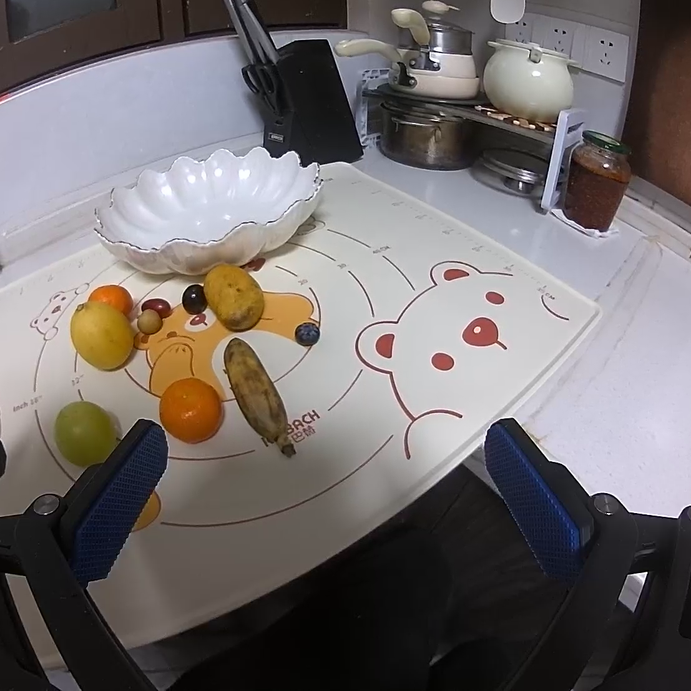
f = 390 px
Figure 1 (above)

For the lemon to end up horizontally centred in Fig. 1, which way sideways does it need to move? Right.
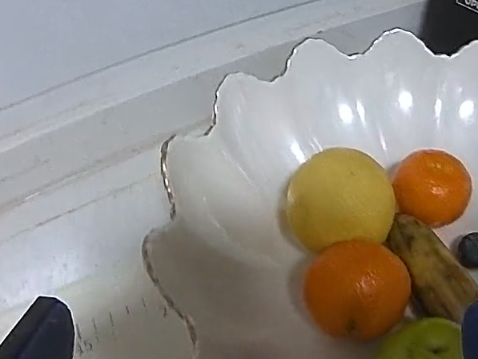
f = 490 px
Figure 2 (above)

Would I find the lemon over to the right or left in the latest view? Right.
